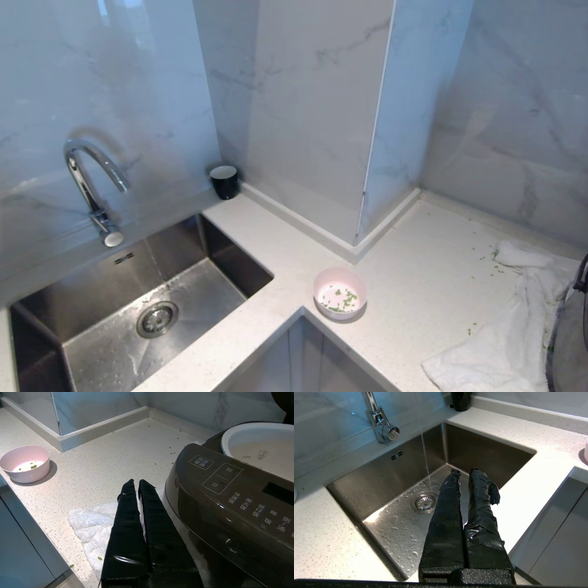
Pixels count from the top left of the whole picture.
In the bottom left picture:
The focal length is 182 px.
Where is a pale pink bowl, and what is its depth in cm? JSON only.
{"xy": [24, 463], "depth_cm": 49.7}
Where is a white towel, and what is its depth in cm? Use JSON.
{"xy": [90, 524], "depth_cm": 35.1}
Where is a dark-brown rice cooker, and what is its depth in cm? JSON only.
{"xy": [240, 504], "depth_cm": 15.2}
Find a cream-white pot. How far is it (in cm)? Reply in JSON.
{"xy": [262, 440], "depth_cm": 34.2}
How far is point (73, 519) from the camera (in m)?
0.36
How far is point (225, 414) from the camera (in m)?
0.55
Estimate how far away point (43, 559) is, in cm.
81.2
